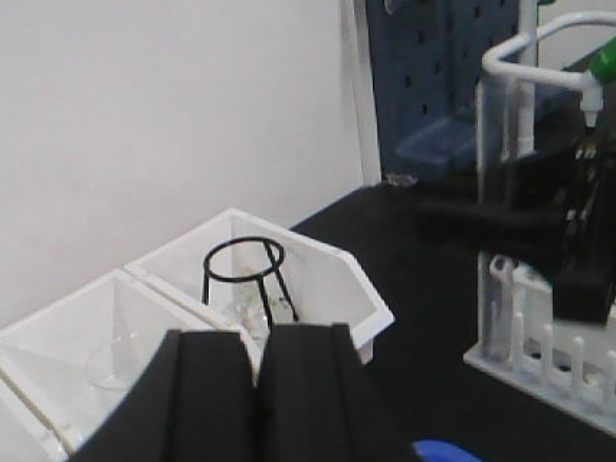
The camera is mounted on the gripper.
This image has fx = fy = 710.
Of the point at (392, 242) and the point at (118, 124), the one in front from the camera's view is the point at (118, 124).
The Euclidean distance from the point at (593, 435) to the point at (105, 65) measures 579 mm.
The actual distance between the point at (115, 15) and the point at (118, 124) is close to 116 mm.
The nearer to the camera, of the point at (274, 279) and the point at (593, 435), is the point at (593, 435).
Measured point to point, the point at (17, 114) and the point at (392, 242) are 489 mm apart.
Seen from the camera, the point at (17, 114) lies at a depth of 672 mm.
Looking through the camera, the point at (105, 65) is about 725 mm away.
